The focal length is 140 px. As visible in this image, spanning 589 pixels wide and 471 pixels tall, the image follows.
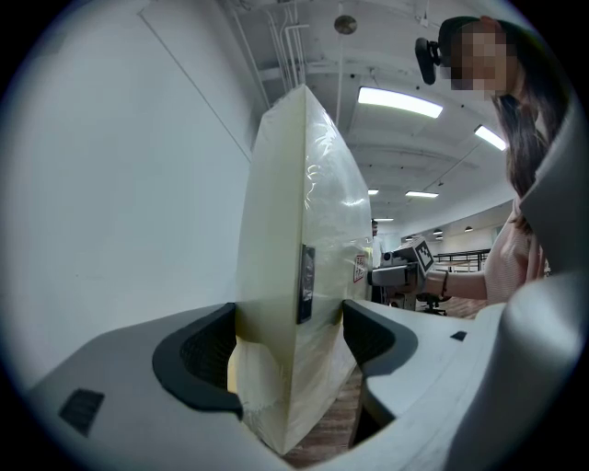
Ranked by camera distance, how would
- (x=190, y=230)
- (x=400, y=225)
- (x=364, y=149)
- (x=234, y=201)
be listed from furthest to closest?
(x=400, y=225), (x=364, y=149), (x=234, y=201), (x=190, y=230)

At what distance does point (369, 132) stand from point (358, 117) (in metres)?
0.450

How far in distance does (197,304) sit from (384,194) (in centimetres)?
527.9

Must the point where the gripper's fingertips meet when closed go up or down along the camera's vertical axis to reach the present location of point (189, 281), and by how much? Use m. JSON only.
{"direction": "down", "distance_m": 0.198}

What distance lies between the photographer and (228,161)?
95.1cm

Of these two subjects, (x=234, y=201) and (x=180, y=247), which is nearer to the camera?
(x=180, y=247)

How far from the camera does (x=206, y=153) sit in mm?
709

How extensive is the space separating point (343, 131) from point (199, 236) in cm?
277.7

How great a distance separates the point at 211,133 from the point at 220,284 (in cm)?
104.3

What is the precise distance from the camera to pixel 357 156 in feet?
9.264

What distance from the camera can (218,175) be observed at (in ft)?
2.802

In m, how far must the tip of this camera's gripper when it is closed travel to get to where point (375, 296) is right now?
0.239

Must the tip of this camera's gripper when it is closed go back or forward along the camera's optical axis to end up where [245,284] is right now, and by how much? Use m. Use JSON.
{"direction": "back", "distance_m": 0.039}

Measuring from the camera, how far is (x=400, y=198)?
409.8cm

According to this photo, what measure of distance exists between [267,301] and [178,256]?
76.0 cm

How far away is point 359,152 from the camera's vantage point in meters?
2.650

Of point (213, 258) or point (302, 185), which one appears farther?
point (213, 258)

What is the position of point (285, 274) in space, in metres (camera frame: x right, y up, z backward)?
(-0.004, -0.018, -0.062)

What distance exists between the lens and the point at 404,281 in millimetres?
199

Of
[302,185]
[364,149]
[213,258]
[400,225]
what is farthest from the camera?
[400,225]

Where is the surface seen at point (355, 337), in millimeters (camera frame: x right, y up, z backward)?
(36, -61, -68)

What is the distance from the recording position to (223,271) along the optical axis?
945 mm

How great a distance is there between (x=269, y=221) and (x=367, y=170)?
13.799 ft

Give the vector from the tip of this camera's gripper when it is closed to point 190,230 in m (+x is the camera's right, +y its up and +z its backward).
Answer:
(-0.574, 0.077, -0.538)

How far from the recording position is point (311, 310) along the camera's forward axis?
0.066 meters

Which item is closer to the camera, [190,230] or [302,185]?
[302,185]

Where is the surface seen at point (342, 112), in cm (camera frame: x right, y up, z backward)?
(76.7, 196.1, -173.2)
